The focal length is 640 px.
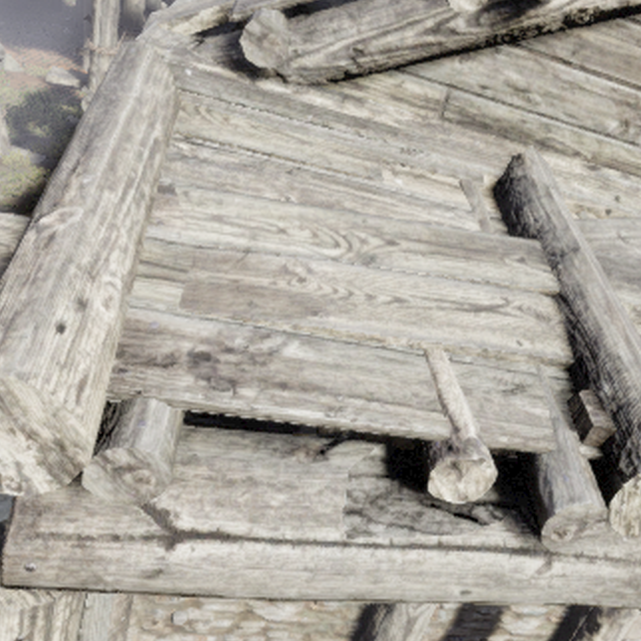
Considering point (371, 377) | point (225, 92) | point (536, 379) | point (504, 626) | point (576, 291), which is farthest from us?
point (504, 626)

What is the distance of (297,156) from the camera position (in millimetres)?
3459

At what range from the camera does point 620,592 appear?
2374 mm

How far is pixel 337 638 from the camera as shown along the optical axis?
5.77 m

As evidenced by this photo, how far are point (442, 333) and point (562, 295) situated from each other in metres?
0.73

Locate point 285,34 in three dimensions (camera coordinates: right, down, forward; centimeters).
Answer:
(-14, -140, 340)

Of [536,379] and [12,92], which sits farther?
[12,92]

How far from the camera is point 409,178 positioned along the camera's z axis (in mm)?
3667

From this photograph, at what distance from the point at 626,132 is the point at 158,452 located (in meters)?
3.39

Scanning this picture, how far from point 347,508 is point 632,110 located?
10.00 ft

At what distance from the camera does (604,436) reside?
232cm

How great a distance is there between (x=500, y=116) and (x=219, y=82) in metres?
1.59

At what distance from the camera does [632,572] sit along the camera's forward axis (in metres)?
2.34

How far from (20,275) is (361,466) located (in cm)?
127

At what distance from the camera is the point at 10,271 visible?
7.10 ft

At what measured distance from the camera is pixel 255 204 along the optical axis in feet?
9.87

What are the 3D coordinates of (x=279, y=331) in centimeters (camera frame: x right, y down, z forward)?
(-14, 5, 244)

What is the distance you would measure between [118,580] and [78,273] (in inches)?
39.5

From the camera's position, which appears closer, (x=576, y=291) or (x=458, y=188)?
(x=576, y=291)

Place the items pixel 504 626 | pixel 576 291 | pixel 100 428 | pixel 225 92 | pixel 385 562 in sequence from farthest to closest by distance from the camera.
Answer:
1. pixel 504 626
2. pixel 225 92
3. pixel 576 291
4. pixel 385 562
5. pixel 100 428

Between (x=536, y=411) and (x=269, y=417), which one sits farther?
(x=536, y=411)

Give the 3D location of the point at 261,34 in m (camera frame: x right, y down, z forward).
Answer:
(-0.26, -1.40, 3.40)

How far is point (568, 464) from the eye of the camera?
2.22 m
